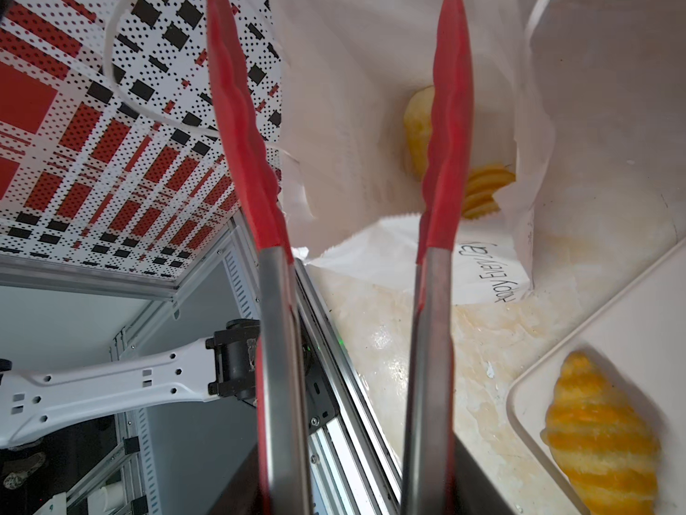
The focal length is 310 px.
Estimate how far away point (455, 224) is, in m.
0.079
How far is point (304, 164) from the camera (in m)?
0.203
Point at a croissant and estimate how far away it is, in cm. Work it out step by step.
Location: (603, 447)
Edge pixels: (567, 476), (649, 426)
Size in the image = √((649 − 567)² + (476 − 426)²) = 96 px
Real size ≈ 7.6 cm
Depth = focal length × real size ÷ size in the image = 310 × 7.6 ÷ 96 = 24.5 cm
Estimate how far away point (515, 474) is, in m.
0.320
